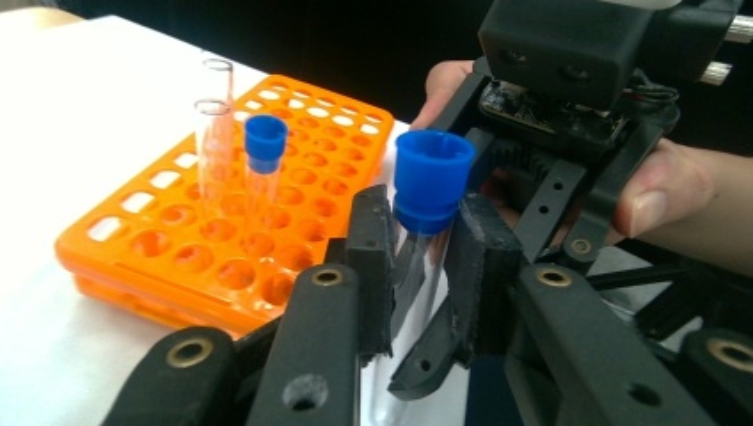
Please check if the blue cap at pixel (425, 181)'s width goes beyond 4 centimetres. (yes/no)
Answer:
No.
length the blue cap at pixel (425, 181) please
Answer:
2.5 centimetres.
Which is at less depth: the orange rack or the blue cap at pixel (425, 181)?
Answer:
The blue cap.
